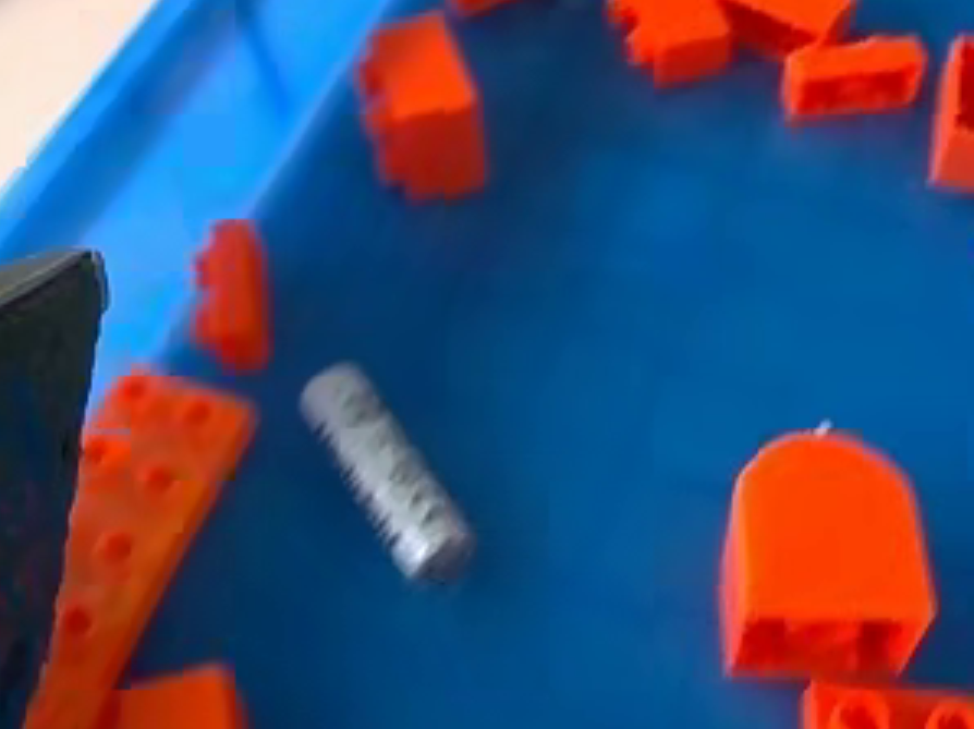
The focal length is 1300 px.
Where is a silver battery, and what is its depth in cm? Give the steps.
Pixel: (413, 511)
Edges: (323, 371), (450, 573)
Size in pixels = sqrt((450 - 323)**2 + (573 - 371)**2) = 239 px
Actual size ~ 4.6 cm
Depth = focal length * actual size / size in pixels = 1300 * 4.6 / 239 = 25.0 cm
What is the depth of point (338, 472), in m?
0.252
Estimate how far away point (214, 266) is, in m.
0.269
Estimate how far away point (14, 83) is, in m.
0.337
